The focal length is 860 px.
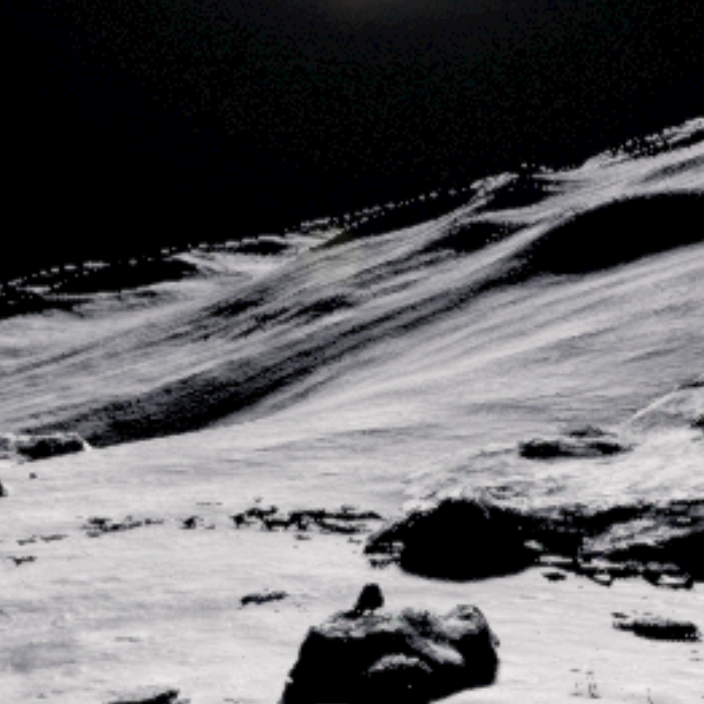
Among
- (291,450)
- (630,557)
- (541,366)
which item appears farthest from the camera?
(541,366)

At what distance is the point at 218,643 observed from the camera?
1528cm

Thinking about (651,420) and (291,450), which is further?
(291,450)

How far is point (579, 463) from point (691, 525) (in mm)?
13371

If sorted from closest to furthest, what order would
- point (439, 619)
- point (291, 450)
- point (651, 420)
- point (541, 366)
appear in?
1. point (439, 619)
2. point (651, 420)
3. point (291, 450)
4. point (541, 366)

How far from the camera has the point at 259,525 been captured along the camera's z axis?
33150mm

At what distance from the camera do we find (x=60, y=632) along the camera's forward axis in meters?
17.9

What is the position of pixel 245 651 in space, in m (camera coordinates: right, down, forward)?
(-1.85, 5.26, 14.48)

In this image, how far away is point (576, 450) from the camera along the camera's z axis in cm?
3865

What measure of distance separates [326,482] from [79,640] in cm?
2580

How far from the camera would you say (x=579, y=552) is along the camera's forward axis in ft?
79.1

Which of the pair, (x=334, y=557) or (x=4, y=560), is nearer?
(x=334, y=557)

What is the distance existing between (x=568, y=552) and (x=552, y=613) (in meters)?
8.18

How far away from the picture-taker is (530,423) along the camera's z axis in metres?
53.0

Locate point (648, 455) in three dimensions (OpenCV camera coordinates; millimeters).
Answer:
(12374, 4586, 36449)

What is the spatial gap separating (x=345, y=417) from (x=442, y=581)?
45.2 m

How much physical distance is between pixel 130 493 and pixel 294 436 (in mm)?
17695

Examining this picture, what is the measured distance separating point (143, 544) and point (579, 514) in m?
14.5

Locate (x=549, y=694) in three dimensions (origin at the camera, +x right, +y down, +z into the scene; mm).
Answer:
(2439, 4327, 10567)

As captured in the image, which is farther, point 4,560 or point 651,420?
point 651,420

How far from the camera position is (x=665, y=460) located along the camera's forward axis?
33969 millimetres

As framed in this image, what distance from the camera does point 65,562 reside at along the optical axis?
26106mm

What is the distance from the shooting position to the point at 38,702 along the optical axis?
1347 centimetres
